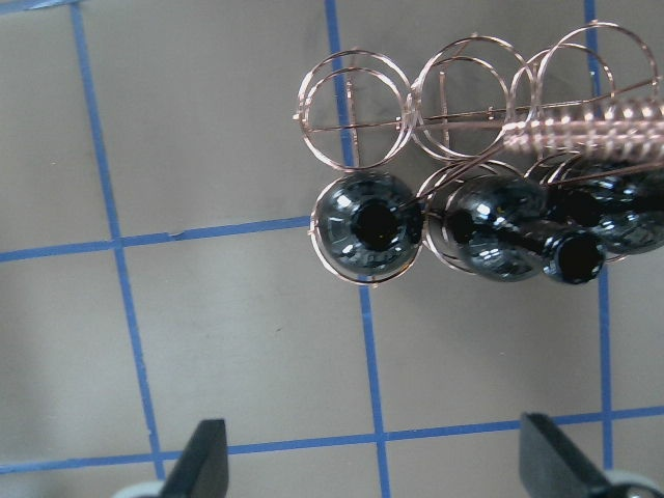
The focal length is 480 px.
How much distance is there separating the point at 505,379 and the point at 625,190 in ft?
0.874

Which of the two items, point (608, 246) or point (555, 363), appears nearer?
point (608, 246)

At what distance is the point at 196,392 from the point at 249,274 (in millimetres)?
143

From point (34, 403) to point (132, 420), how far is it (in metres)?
0.109

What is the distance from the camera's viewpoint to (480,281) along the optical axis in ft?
1.587

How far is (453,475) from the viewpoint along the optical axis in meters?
0.518

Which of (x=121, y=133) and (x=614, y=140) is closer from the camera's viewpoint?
(x=614, y=140)

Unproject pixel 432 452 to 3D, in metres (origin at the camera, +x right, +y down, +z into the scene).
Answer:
(0.101, 0.222, 0.514)

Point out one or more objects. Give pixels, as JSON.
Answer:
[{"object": "bottle mouths", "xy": [368, 229]}]

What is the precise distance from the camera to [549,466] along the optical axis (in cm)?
12.5

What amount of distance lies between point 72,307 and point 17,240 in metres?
0.088

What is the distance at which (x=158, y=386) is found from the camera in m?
0.511

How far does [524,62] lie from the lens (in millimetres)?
425

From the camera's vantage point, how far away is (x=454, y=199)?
1.145 ft

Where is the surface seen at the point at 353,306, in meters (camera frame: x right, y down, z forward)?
(0.015, 0.062, 0.492)

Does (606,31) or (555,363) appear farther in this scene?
(555,363)

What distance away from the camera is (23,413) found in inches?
20.51

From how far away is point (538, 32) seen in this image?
17.55 inches
